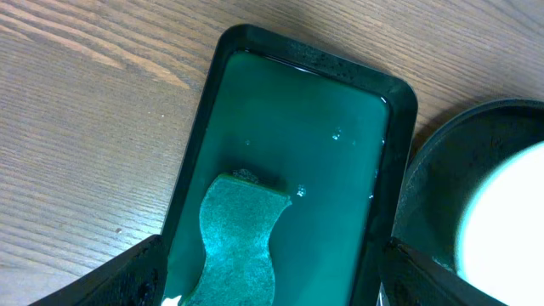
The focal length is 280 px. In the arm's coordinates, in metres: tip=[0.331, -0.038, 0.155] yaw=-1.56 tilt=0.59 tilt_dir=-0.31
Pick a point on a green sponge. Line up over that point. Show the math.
Green sponge: pixel (242, 207)
Spot straight below the gripper: (237, 210)
Gap right in the picture ≈ 0.004 m
Gap up in the picture ≈ 0.002 m
Picture right, in the arm's axes = (cos(yaw), sin(yaw)) = (cos(-1.56), sin(-1.56)) = (0.011, -1.000)
Picture up, in the arm's axes = (-sin(yaw), cos(yaw)) = (1.000, 0.011)
Move = gap right × picture right + gap up × picture up = 0.004 × (0.011, -1.000) + 0.002 × (1.000, 0.011) = (0.002, -0.004) m
New position = tip + move = (0.331, -0.038) + (0.002, -0.004) = (0.333, -0.042) m
Length of the move = √(0.002² + (-0.004)²) = 0.004 m
Already lined up (within 0.02 m)? 0.004 < 0.02, so yes
